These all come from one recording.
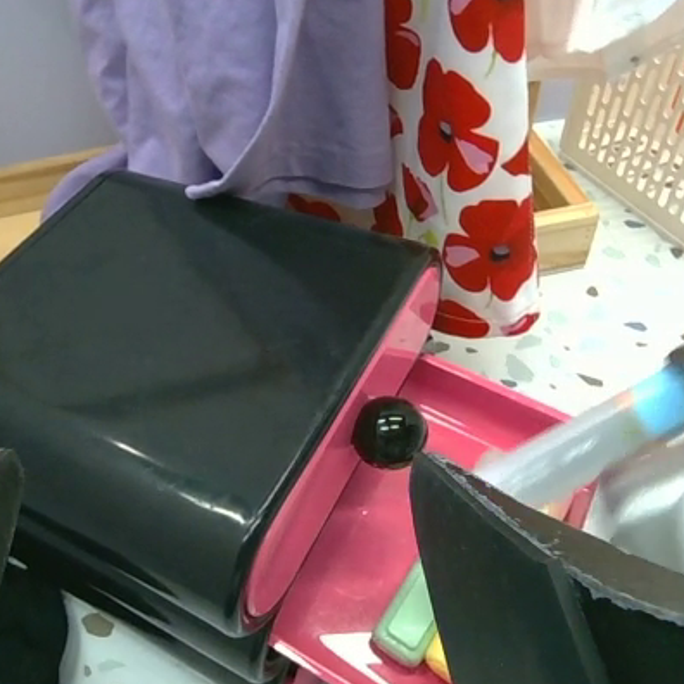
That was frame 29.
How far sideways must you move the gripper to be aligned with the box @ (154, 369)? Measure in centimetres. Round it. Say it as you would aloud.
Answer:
left three centimetres
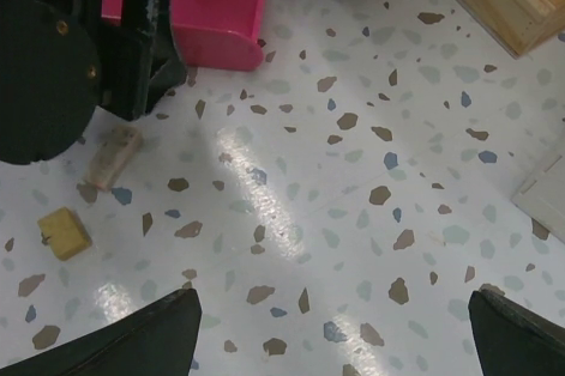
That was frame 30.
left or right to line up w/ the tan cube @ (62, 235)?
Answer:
left
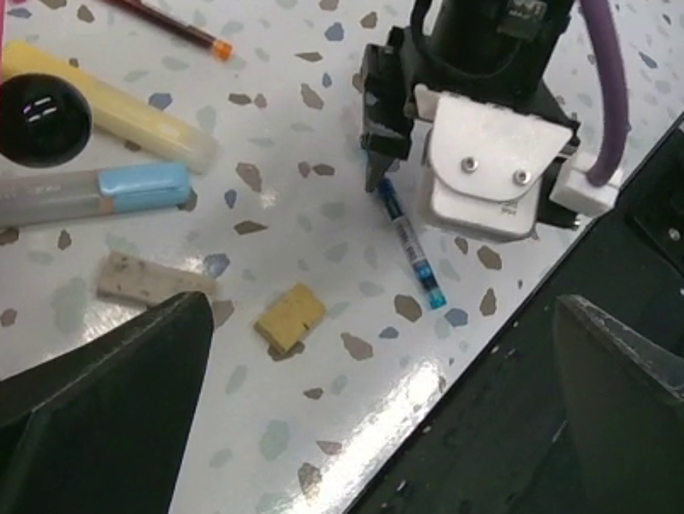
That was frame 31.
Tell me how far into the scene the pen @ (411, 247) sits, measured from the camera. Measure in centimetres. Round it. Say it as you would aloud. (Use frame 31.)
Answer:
forty-one centimetres
